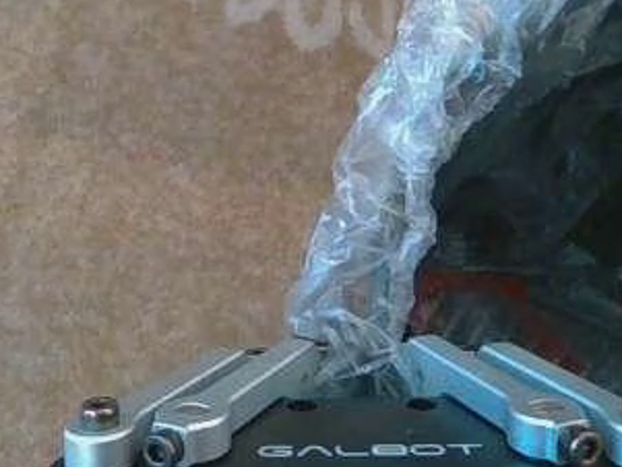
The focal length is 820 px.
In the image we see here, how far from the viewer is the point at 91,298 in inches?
17.79

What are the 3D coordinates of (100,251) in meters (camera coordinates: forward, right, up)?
(0.462, -0.119, -0.009)

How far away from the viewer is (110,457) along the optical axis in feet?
0.447

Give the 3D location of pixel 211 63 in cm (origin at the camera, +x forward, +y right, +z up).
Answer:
(51.7, -6.4, 11.0)

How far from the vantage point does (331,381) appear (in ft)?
0.608

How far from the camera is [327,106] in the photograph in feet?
1.714

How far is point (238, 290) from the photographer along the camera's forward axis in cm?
47.0

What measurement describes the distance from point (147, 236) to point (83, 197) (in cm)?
4.4

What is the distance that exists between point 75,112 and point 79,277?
10.4cm

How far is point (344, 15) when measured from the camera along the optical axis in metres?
0.550

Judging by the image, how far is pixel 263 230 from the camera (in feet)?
1.591

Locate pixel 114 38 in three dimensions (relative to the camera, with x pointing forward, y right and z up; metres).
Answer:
(0.509, -0.126, 0.125)

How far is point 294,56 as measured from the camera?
1.742 ft

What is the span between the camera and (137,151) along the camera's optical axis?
486mm
